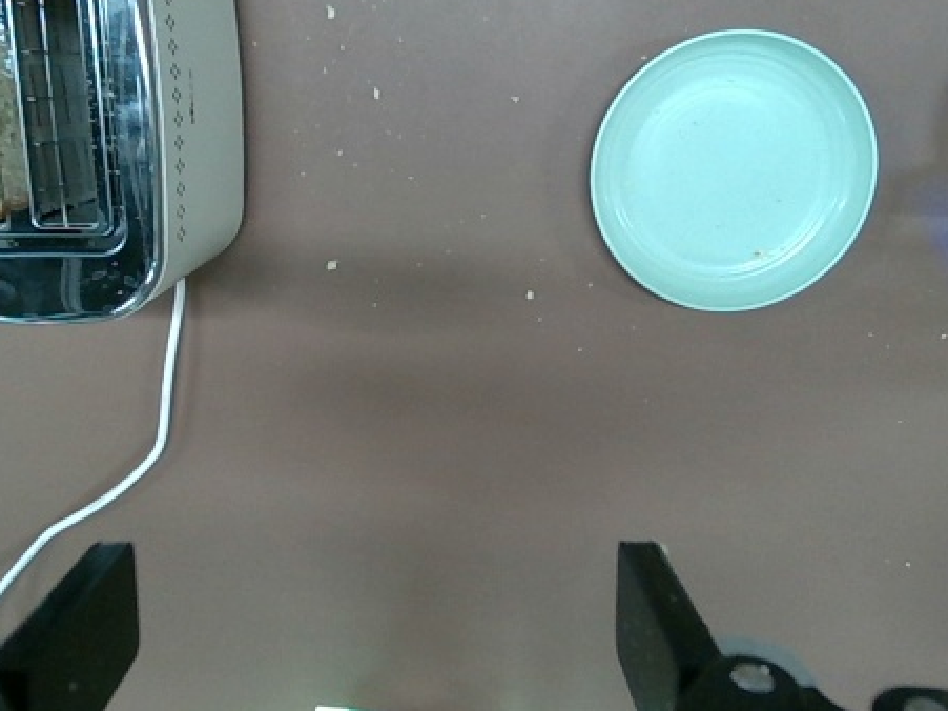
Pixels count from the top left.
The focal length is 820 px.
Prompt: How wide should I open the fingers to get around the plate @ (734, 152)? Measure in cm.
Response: 19.7 cm

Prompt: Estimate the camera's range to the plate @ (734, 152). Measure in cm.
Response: 58.2 cm

